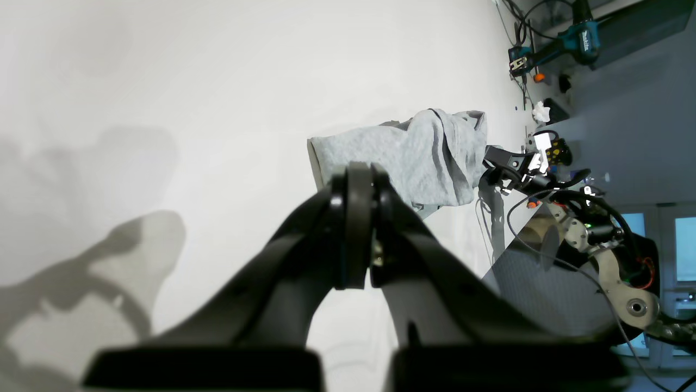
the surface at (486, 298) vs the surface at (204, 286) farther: surface at (204, 286)
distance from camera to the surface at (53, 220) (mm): 184
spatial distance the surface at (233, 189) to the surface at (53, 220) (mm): 116
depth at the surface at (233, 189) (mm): 260
